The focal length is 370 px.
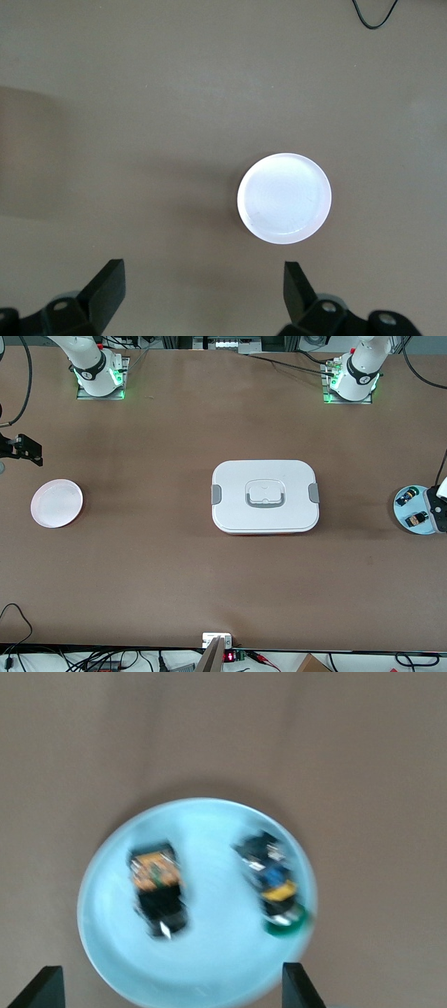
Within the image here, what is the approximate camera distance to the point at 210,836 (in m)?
0.29

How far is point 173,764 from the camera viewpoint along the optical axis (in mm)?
273

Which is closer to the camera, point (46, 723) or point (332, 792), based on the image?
point (46, 723)

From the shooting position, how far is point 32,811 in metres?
0.26

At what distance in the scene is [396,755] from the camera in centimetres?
30.9

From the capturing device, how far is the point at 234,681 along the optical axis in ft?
0.87

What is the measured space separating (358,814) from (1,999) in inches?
13.31

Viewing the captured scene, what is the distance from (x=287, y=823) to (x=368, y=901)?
0.368ft

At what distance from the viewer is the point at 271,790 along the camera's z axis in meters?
0.29

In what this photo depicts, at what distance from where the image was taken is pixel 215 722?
27.1 centimetres

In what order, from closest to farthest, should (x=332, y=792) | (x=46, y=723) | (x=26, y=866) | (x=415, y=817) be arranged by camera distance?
(x=46, y=723) < (x=26, y=866) < (x=332, y=792) < (x=415, y=817)

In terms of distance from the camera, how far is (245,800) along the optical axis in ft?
0.96

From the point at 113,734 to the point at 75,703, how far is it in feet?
0.11

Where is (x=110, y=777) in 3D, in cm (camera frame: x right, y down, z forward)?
(-8.3, -4.6, 26.7)

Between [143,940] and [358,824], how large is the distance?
0.21 m

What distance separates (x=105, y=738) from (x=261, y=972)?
9.28 inches

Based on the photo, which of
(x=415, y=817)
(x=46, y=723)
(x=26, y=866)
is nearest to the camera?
(x=46, y=723)

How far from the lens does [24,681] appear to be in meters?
0.24

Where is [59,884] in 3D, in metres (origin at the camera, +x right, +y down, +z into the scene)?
(-0.128, 0.035, 0.281)

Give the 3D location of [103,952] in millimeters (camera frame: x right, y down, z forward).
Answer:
(-98, 92, 297)

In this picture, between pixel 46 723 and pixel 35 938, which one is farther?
pixel 35 938

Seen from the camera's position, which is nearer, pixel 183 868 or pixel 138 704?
pixel 138 704

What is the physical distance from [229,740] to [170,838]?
0.286 feet
